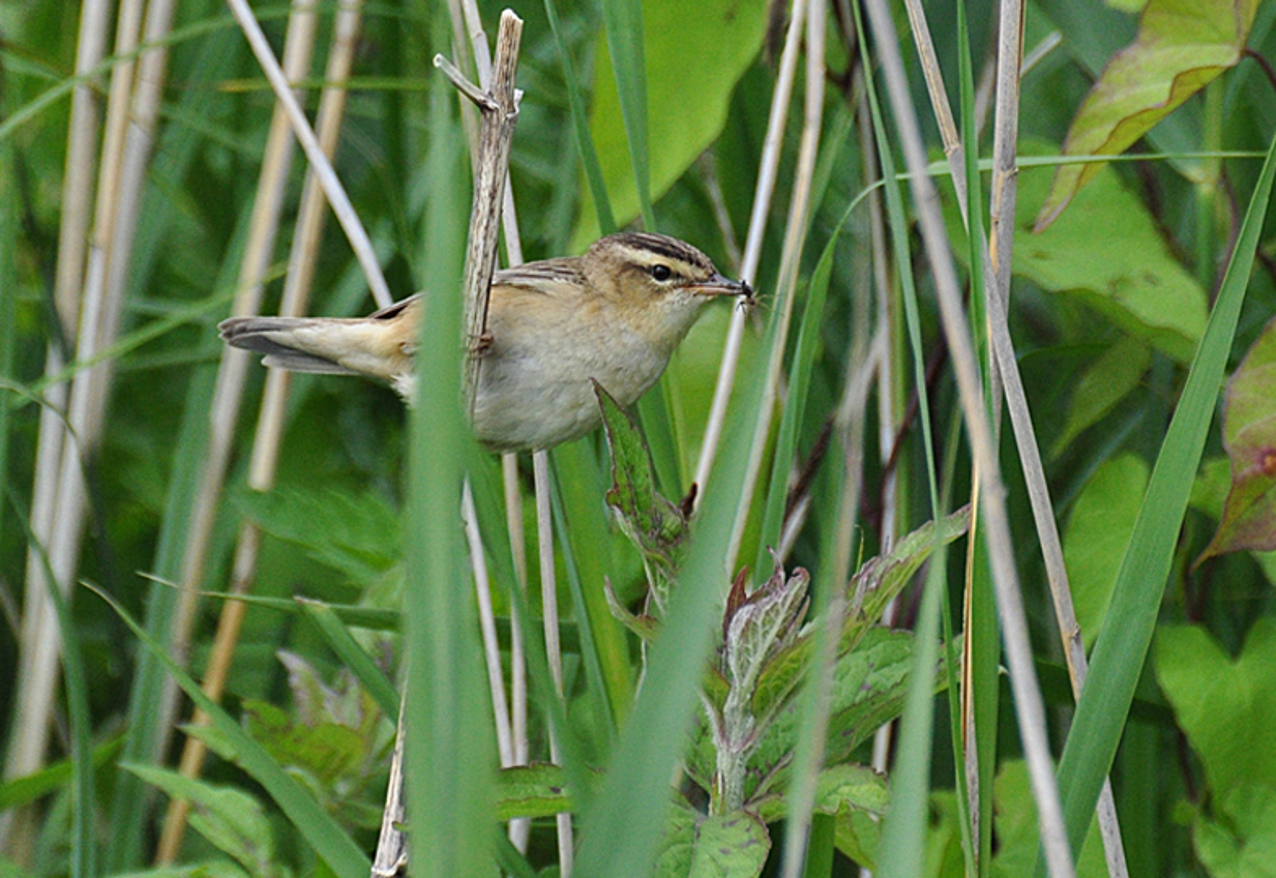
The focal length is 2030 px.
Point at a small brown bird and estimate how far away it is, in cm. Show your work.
Position in the image: (530, 335)
Edge pixels: (228, 340), (750, 301)
Apparent span = sqrt((750 - 228)^2 + (340 - 301)^2) = 523 px
Actual span: about 13.9 cm
Depth = focal length * actual span / apparent span = 2030 * 13.9 / 523 = 54.0 cm
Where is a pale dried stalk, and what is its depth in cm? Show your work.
Position in the image: (477, 311)
Edge pixels: (405, 864), (509, 12)
Apparent span = sqrt((509 - 405)^2 + (864 - 12)^2) = 858 px
Actual span: about 18.7 cm
Depth = focal length * actual span / apparent span = 2030 * 18.7 / 858 = 44.2 cm
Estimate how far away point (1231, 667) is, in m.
0.551
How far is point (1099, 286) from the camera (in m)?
0.551
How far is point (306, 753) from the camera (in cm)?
56.1
